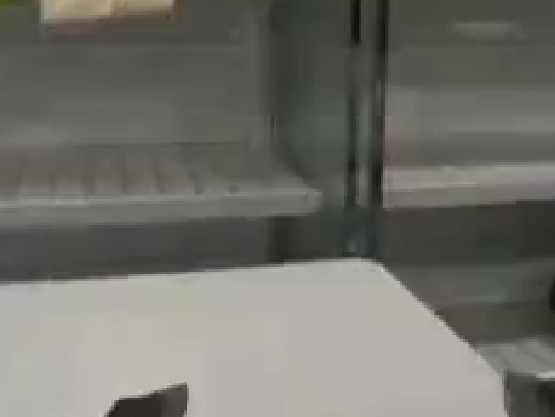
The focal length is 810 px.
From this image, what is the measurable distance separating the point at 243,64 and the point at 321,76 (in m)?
0.312

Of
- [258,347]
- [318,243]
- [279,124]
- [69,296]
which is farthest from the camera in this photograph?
[279,124]

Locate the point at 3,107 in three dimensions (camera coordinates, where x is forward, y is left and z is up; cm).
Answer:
(152.8, 50.4, 18.5)

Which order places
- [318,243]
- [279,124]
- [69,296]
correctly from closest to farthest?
[69,296] → [318,243] → [279,124]

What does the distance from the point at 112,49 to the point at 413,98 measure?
61.3cm

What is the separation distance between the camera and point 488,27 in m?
1.681

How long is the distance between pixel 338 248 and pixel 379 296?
23.31 inches

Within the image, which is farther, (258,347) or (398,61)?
(398,61)

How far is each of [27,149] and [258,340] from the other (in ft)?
3.479

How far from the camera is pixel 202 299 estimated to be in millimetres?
668

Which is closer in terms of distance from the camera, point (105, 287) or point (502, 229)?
point (105, 287)

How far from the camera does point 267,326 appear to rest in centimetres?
61.6

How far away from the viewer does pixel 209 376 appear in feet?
1.746

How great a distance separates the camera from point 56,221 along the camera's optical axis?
4.007 ft

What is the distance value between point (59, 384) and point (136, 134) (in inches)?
43.59

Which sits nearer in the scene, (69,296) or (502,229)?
(69,296)

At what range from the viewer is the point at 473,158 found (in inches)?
62.17

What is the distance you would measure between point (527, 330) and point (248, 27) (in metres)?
0.841

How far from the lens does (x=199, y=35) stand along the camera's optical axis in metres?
1.563

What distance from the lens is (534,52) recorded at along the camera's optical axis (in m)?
1.716

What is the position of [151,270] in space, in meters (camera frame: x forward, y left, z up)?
(1.619, 0.247, -0.123)

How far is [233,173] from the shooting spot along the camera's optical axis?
4.639ft

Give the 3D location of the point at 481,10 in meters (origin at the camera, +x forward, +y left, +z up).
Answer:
(1.649, -0.424, 0.408)
